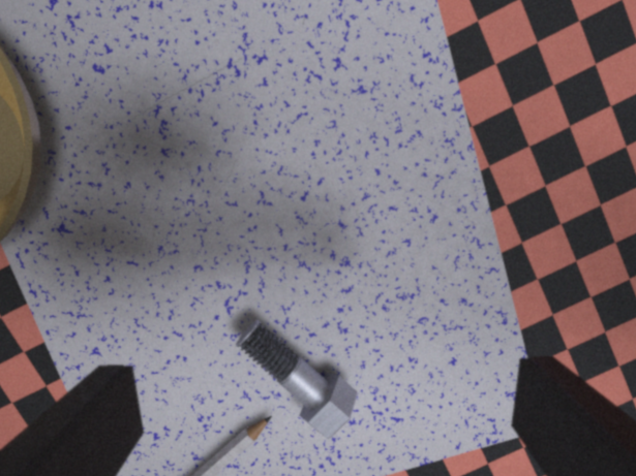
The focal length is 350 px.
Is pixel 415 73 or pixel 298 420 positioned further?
pixel 298 420

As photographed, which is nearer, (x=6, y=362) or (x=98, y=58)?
(x=98, y=58)

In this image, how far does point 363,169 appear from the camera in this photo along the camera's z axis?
0.17 metres

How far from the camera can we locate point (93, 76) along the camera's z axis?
0.16 metres

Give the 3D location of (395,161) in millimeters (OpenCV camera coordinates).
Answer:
(38, -37, 167)

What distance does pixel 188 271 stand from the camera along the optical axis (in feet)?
0.57

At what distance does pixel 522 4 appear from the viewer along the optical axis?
0.517 feet

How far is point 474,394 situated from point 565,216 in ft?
0.34

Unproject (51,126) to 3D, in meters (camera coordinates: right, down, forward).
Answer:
(-0.126, -0.053, 0.165)

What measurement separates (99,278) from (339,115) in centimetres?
14.4

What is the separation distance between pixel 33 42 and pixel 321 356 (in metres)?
0.20

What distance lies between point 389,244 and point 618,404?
0.501ft

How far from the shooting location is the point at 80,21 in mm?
159

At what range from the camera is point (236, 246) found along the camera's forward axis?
172 mm

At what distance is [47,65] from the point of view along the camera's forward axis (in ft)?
0.53

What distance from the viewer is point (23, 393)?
0.602 ft
